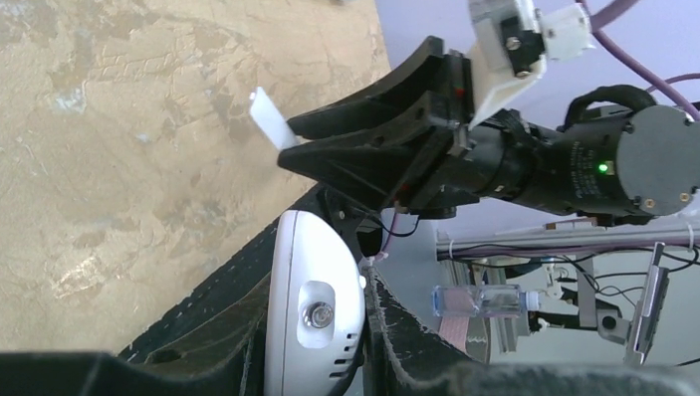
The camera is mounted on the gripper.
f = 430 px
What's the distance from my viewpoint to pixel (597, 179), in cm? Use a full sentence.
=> Pixel (597, 179) lies at roughly 22.3 cm from the camera.
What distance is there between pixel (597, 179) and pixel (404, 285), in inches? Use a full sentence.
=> Pixel (597, 179) and pixel (404, 285) are 18.7 in apart.
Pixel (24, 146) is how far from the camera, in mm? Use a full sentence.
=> The distance between the lens and pixel (24, 146) is 214 mm.
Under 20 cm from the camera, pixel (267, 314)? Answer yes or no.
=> yes
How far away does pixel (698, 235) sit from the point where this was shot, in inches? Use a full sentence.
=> From the lens, pixel (698, 235) is about 26.2 in away.
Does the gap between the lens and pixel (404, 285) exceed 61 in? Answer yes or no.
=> no
